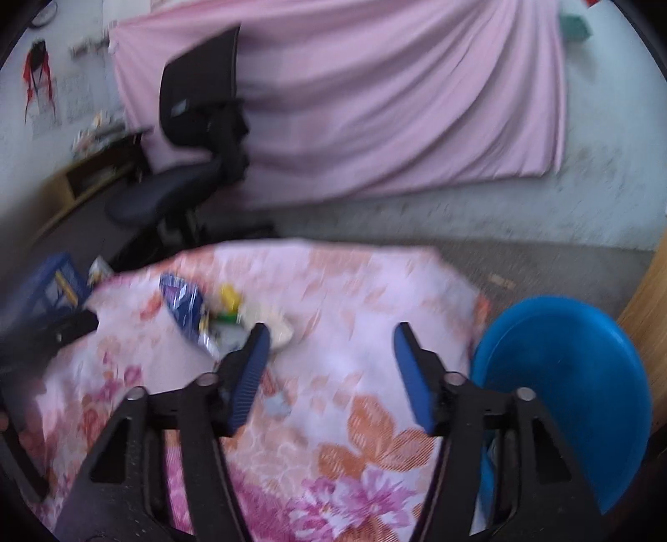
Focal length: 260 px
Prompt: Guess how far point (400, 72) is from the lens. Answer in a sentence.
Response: The camera is 0.667 m from point (400, 72).

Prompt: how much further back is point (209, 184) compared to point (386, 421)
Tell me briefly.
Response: 0.494 m behind.

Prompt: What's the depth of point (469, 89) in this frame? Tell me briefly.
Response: Estimated at 0.629 m.

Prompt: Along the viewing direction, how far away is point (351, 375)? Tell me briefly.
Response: Around 0.162 m.

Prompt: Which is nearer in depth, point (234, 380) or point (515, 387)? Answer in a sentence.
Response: Point (234, 380) is closest.

